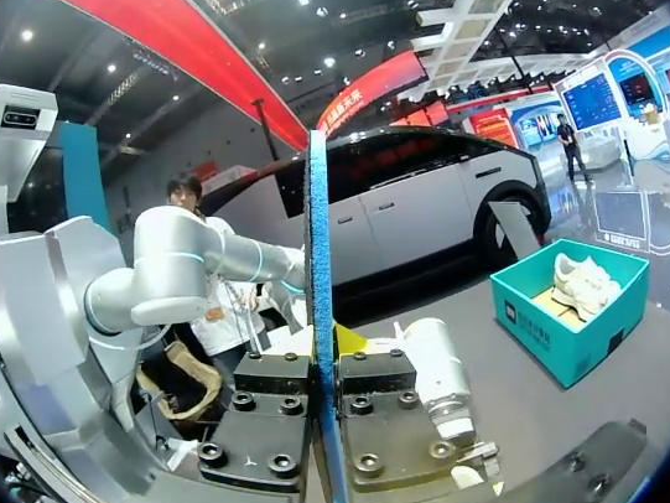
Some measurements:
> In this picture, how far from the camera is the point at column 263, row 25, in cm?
381.7 cm.
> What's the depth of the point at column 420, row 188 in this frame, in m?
2.403 m.
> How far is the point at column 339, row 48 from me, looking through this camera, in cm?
507.0 cm.
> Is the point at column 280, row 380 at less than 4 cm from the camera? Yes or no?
No.
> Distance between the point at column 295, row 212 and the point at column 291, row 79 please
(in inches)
195.4 in.
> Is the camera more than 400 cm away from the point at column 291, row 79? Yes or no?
Yes.
